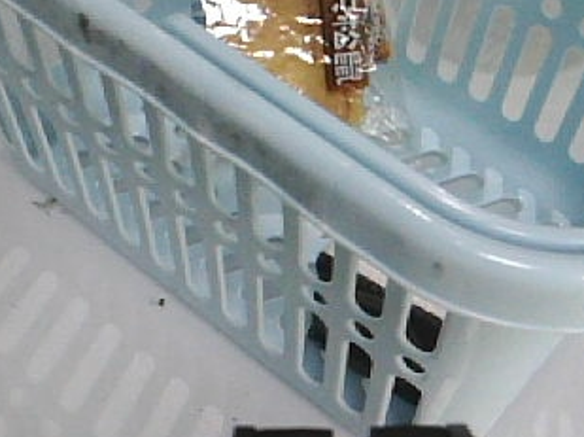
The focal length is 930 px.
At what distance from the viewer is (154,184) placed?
329mm

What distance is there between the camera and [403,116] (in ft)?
1.531

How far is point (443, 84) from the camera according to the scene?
460 millimetres

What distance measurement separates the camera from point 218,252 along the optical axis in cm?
33.2

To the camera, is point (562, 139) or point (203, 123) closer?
point (203, 123)

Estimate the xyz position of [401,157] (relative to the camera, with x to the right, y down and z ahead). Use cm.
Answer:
(5.4, -3.0, 45.4)

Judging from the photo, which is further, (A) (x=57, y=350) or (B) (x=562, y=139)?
(B) (x=562, y=139)

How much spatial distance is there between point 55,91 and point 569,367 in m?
0.237

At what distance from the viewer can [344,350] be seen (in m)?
0.309

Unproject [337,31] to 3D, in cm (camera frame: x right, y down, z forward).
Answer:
(2.0, -8.2, 40.9)

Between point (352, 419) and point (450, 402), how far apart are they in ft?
0.222

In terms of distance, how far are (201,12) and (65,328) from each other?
148 millimetres

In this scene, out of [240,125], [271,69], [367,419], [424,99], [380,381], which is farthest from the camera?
[424,99]

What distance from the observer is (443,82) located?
0.460 meters

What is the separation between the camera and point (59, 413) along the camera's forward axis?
370 millimetres

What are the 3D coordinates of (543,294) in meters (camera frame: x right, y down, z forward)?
(0.054, 0.016, 0.196)

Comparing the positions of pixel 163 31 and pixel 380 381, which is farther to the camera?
pixel 380 381

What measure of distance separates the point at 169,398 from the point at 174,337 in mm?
28

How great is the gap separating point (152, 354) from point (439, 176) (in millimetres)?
163

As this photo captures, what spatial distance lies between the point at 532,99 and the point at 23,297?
9.56 inches

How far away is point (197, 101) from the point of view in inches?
8.88

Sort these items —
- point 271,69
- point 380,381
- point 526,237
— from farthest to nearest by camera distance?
1. point 271,69
2. point 380,381
3. point 526,237

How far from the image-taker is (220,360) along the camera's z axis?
386mm
